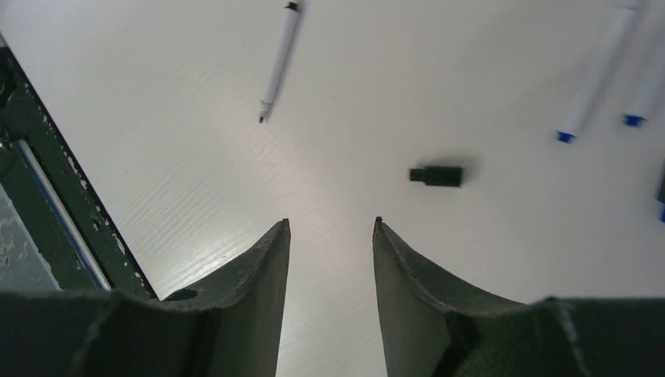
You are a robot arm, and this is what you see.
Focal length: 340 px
The spot at (98, 74) — depth? Roughly is fine. Reply in plain English.
=> From the lens, the spot at (98, 74) is about 32 cm away.
Based on this photo, what's the distance between the spot at (67, 332) and the spot at (376, 26)? Roughly is fine. Reply in plain English.
=> The distance from the spot at (67, 332) to the spot at (376, 26) is 23 cm.
Can you tell me which is farther away, the spot at (67, 332) or the spot at (386, 236)? Reply in plain English.
=> Checking the spot at (67, 332) against the spot at (386, 236), the farther from the camera turns out to be the spot at (386, 236).
For the spot at (376, 26) and the spot at (314, 192), which is farther from the camera? Reply in plain English.
=> Comparing the spot at (314, 192) and the spot at (376, 26), the more distant object is the spot at (314, 192).
How far away from the viewer does the spot at (285, 80) sit? Roughly is fine. Reply in plain English.
=> The spot at (285, 80) lies at roughly 25 cm from the camera.
For this image, is the spot at (496, 222) less than 50 cm away from the camera?
=> Yes.
